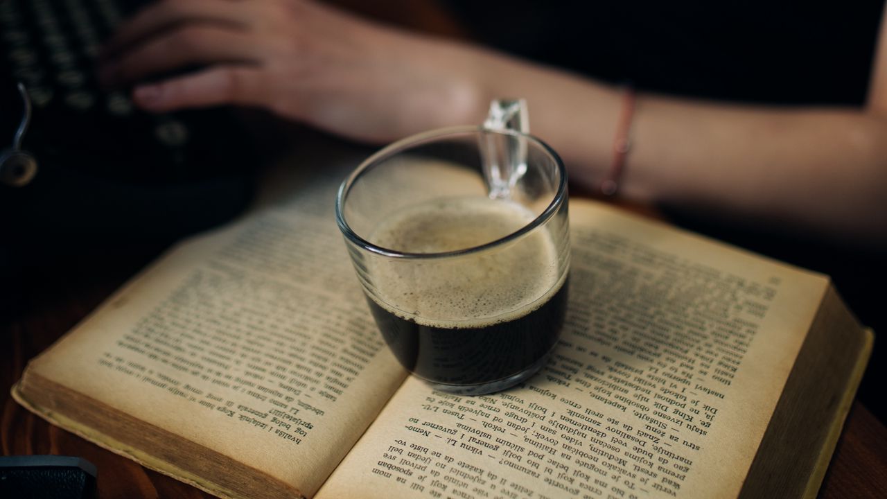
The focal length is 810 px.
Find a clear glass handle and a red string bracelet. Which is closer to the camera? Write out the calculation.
Clear glass handle: pixel (504, 152), depth ≈ 30.7 cm
Red string bracelet: pixel (620, 145), depth ≈ 39.5 cm
Compare the depths: 30.7 < 39.5
Answer: clear glass handle
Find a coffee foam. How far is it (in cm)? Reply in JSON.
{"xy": [466, 274], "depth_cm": 25.7}
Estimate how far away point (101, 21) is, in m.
0.43
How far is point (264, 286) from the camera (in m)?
0.34
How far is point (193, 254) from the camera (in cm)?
36.2
